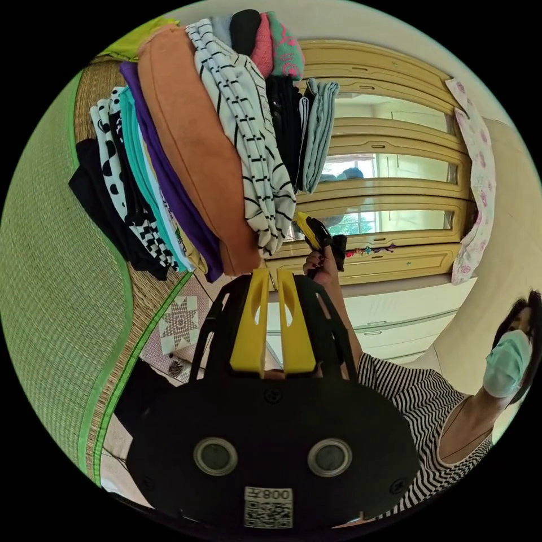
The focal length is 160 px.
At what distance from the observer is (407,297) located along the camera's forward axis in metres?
1.55

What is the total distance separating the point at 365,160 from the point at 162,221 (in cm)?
137.1

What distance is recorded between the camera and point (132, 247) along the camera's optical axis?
0.861ft

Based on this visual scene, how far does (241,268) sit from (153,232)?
0.714 ft

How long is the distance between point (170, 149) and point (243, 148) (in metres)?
0.13

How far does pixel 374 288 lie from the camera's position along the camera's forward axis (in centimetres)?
170.0

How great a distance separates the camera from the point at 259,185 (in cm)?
25.5

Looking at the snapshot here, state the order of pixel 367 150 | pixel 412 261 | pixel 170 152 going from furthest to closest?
pixel 412 261
pixel 367 150
pixel 170 152

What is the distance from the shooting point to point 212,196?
0.820ft

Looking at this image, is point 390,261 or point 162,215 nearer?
point 162,215

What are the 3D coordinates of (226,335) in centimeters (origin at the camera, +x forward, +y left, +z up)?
(7.4, 2.3, -2.9)

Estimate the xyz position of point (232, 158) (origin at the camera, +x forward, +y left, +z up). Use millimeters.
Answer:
(227, 71, 203)

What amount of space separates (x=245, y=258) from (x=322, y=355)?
0.969 ft

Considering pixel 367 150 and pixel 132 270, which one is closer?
pixel 132 270

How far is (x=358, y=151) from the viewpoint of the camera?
33.11 inches

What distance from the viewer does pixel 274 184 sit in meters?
0.27

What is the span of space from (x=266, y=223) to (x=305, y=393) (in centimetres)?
26.6

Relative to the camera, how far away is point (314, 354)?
0.221 feet

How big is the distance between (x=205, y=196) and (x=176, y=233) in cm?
11.2

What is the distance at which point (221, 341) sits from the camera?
71 millimetres

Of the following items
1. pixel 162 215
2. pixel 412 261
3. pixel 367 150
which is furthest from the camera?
pixel 412 261

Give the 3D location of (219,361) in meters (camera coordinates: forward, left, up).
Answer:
(0.063, 0.024, -0.038)

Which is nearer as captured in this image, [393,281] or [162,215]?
[162,215]
